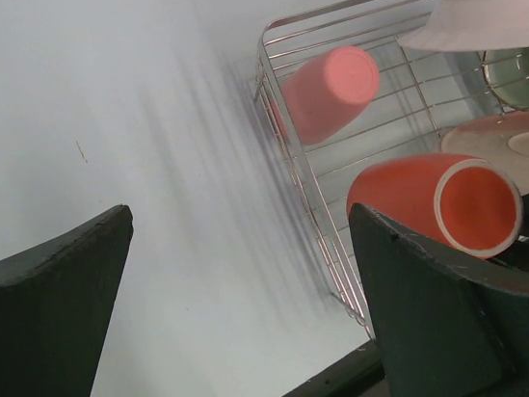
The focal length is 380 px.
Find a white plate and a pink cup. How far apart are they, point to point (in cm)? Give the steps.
White plate: pixel (498, 13), depth ≈ 32.7 cm
Pink cup: pixel (330, 91), depth ≈ 30.8 cm
Gap in the image plane ≈ 16.9 cm
Depth gap = 32.7 − 30.8 = 1.9 cm
Distance = √(gap in the image plane² + depth gap²) = √(16.9² + 1.9²) = 17.0 cm
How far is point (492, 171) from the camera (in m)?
0.23
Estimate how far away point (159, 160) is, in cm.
39.3
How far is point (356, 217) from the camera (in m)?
0.14
